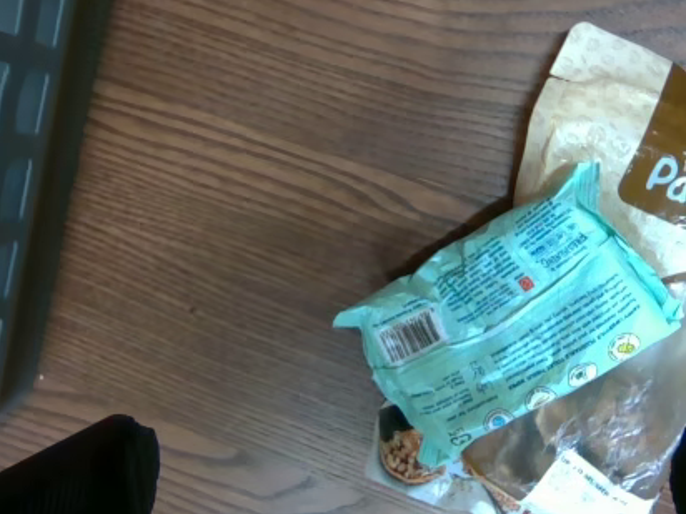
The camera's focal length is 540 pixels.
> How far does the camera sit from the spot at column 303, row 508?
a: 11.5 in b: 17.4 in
a
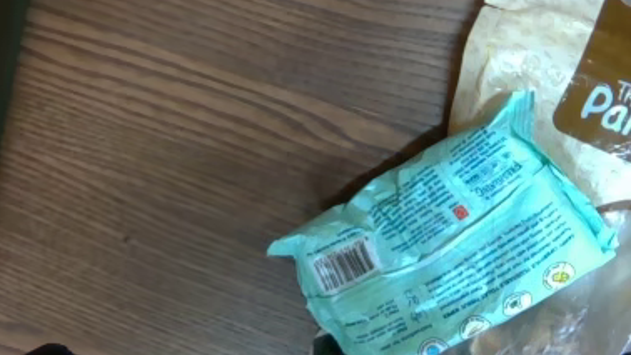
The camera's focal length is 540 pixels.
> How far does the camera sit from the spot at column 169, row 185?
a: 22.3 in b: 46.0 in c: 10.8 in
c
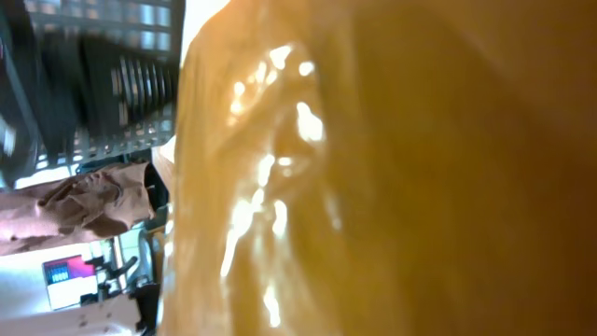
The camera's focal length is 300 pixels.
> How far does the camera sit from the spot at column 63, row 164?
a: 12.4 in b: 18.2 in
b
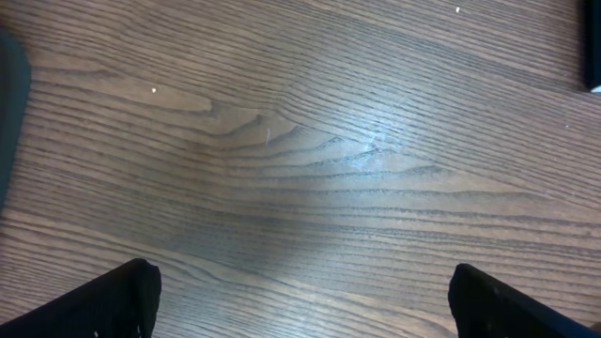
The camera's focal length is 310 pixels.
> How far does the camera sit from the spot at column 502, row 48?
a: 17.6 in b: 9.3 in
b
